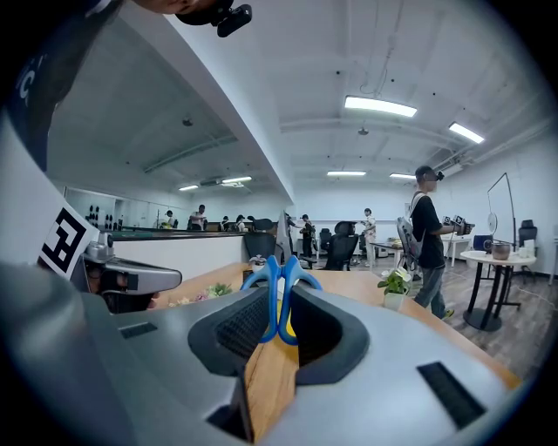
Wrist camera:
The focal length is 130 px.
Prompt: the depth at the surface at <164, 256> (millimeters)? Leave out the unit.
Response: 442

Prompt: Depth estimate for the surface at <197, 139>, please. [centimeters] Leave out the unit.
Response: 291.7

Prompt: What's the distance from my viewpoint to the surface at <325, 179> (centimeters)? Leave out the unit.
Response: 487.0

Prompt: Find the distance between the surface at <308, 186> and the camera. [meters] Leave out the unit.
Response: 5.075

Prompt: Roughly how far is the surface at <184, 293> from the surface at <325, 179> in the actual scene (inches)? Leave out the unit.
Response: 209.4

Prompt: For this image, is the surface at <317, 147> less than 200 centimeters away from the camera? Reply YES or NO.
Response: NO

